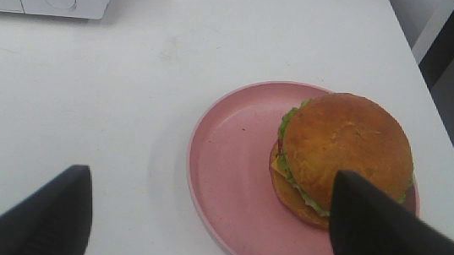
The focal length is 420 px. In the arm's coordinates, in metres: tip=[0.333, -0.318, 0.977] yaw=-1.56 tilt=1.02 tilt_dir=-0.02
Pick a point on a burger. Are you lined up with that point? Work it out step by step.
Burger: pixel (343, 154)
Where the gripper would land if lowered vertically: below the image
Error right in the image ≈ 0.104 m
Error up in the image ≈ 0.100 m
Image right, in the arm's axes = (cos(yaw), sin(yaw)) = (cos(-1.56), sin(-1.56)) = (0.011, -1.000)
Image up, in the arm's axes = (-sin(yaw), cos(yaw)) = (1.000, 0.011)
Move = error right · image right + error up · image up = 0.104 · (0.011, -1.000) + 0.100 · (1.000, 0.011) = (0.101, -0.103) m
Target = tip + move = (0.333, -0.318) + (0.101, -0.103) = (0.434, -0.421) m
Distance to move = √(0.101² + (-0.103)²) = 0.144 m
Lined up (within 0.02 m)? 0.144 ≥ 0.02, so no
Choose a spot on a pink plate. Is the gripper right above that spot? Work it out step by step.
Pink plate: pixel (233, 178)
Where the gripper would land if lowered vertically: below the image
Error right in the image ≈ 0.033 m
Error up in the image ≈ 0.122 m
Image right, in the arm's axes = (cos(yaw), sin(yaw)) = (cos(-1.56), sin(-1.56)) = (0.011, -1.000)
Image up, in the arm's axes = (-sin(yaw), cos(yaw)) = (1.000, 0.011)
Move = error right · image right + error up · image up = 0.033 · (0.011, -1.000) + 0.122 · (1.000, 0.011) = (0.122, -0.032) m
Target = tip + move = (0.333, -0.318) + (0.122, -0.032) = (0.455, -0.350) m
Distance to move = √(0.122² + (-0.032)²) = 0.126 m
Lined up (within 0.02 m)? 0.126 ≥ 0.02, so no
